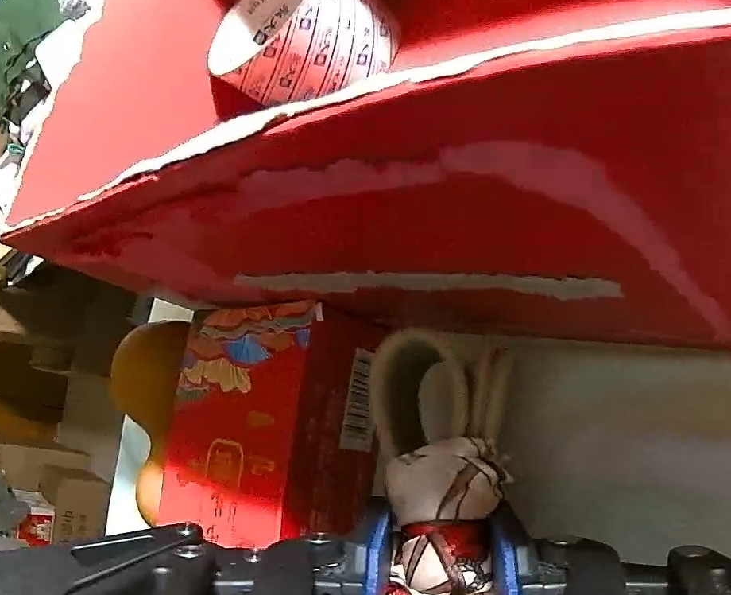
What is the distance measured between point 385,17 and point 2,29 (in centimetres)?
63.5

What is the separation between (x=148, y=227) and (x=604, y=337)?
130 mm

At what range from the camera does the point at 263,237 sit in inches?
5.43

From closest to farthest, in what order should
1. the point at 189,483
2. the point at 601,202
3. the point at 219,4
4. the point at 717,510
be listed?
the point at 601,202 → the point at 717,510 → the point at 189,483 → the point at 219,4

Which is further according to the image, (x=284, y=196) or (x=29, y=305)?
(x=29, y=305)

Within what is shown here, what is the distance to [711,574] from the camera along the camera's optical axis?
0.071m

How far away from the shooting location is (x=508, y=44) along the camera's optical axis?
9.27 inches

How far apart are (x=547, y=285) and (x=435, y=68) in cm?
7.3

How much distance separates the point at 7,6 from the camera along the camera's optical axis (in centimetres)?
60.8

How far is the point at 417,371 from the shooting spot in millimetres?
148

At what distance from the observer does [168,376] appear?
24.9cm

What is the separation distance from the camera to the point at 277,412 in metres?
0.196

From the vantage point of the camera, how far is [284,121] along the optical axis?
0.085m

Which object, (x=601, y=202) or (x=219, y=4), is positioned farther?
(x=219, y=4)

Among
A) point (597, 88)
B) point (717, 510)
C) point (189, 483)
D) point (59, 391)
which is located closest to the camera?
point (597, 88)

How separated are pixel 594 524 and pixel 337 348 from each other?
0.100 meters

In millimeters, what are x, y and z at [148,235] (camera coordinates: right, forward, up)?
(-60, 156, 18)

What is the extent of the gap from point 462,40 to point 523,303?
165 millimetres

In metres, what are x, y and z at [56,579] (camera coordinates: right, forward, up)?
(-0.088, 0.134, -0.073)

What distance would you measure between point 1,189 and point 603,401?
0.852 meters

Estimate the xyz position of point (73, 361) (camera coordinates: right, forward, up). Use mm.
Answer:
(-676, 1242, -128)

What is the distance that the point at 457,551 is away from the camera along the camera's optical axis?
0.382ft

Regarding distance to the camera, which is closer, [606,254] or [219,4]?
[606,254]
